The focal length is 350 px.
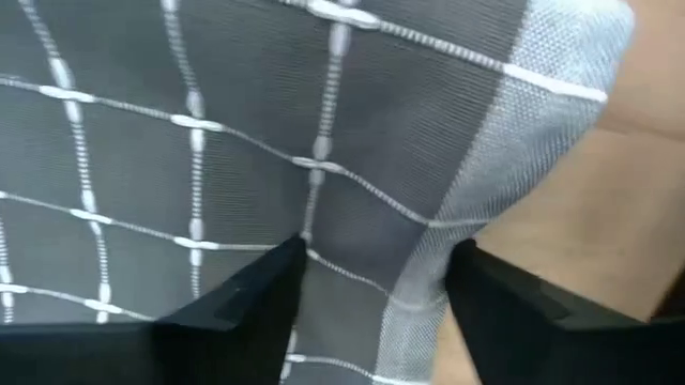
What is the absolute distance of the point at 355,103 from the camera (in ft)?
0.296

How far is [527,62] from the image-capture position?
0.261ft

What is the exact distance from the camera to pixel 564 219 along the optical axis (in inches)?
3.86

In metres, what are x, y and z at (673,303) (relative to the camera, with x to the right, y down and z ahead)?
(0.104, 0.034, 0.108)

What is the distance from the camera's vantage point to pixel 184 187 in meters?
0.104

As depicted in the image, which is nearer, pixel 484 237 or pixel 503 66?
pixel 503 66

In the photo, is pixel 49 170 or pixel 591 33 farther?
pixel 49 170

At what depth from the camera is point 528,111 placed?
8.3cm

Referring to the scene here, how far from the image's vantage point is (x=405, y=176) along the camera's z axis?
9.5cm

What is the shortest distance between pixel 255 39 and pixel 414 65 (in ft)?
0.130

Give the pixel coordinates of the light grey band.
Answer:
[503, 160]

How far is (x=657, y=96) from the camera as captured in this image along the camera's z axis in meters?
0.084

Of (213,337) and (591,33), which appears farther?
(591,33)

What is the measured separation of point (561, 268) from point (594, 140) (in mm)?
40

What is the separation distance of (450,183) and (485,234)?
2.2 centimetres

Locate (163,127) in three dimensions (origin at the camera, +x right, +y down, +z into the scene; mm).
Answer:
(-51, -19, 98)

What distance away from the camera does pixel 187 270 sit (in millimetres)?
116
